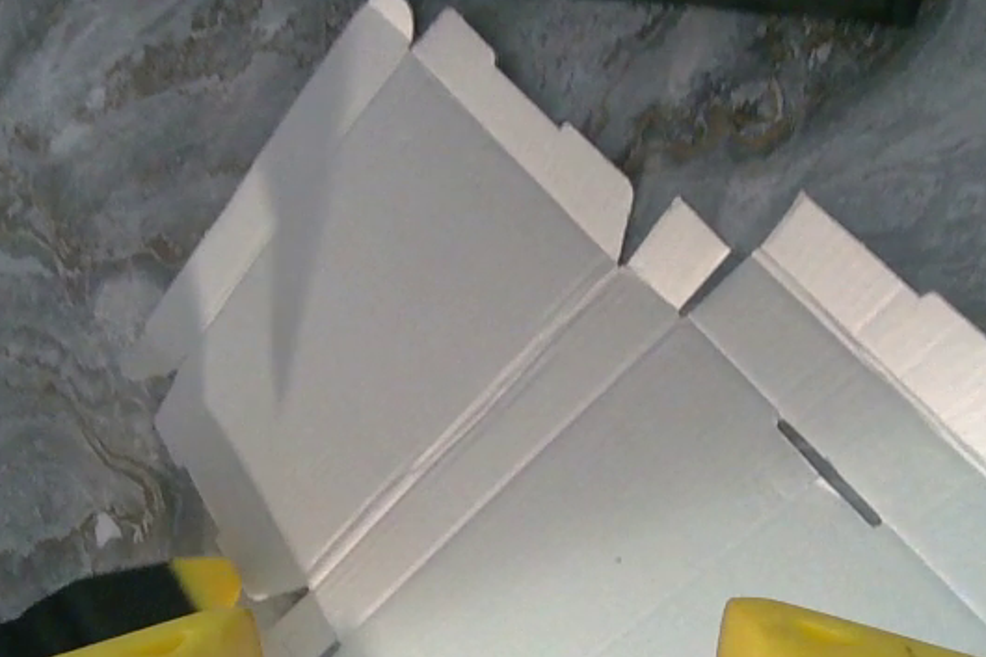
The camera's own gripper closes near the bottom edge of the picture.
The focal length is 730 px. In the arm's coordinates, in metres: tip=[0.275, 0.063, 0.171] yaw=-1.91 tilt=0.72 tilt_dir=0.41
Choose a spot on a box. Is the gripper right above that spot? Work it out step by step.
Box: pixel (519, 447)
Where the gripper would land: (744, 497)
Error right in the image ~ -0.078 m
Error up in the image ~ 0.015 m
Image right, in the arm's axes = (cos(yaw), sin(yaw)) = (cos(-1.91), sin(-1.91)) = (-0.333, -0.943)
Image up, in the arm's axes = (-sin(yaw), cos(yaw)) = (0.943, -0.333)
Move = error right * image right + error up * image up = -0.078 * (-0.333, -0.943) + 0.015 * (0.943, -0.333) = (0.040, 0.069) m
Target = tip + move = (0.275, 0.063) + (0.040, 0.069) = (0.315, 0.132) m
Length of the move = sqrt(0.040**2 + 0.069**2) = 0.080 m
Lined up (within 0.02 m)? 0.080 >= 0.02, so no
